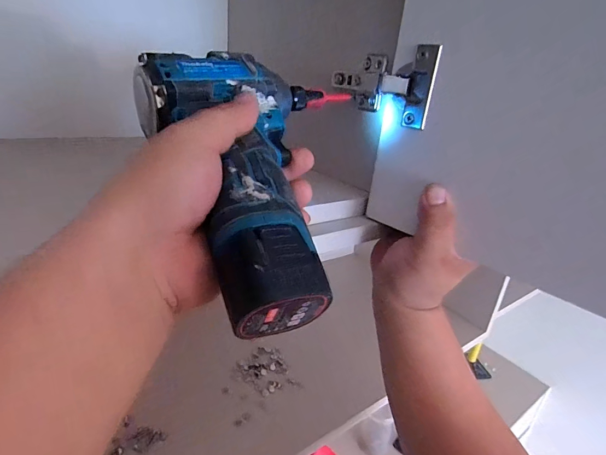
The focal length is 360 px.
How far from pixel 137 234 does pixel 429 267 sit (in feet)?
0.72

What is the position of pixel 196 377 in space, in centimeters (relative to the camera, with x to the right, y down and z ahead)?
(-14.3, 20.2, 48.9)

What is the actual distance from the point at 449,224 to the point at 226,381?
368 mm

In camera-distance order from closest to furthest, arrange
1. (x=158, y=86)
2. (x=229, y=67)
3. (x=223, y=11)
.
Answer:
(x=158, y=86), (x=229, y=67), (x=223, y=11)

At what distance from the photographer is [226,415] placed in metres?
0.45

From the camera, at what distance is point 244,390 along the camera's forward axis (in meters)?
0.48

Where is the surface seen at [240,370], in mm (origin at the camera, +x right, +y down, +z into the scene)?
(-88, 202, 513)

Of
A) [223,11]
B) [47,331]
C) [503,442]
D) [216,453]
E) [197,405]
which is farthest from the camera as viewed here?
[223,11]

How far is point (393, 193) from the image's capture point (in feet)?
1.11

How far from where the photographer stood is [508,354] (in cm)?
143.1

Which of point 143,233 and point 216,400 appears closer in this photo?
point 143,233

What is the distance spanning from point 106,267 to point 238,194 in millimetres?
70

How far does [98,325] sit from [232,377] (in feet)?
1.25

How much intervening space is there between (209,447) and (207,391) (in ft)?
0.24

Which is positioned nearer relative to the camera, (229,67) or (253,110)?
(253,110)

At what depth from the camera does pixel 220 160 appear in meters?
0.20

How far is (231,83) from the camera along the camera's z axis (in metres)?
0.25

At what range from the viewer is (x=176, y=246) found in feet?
0.57

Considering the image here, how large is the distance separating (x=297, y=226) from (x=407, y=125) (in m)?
0.17

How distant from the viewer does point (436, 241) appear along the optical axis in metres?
0.28

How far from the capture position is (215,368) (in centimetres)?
50.9

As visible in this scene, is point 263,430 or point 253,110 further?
point 263,430

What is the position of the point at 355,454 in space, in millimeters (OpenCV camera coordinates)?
(136, 586, 938)
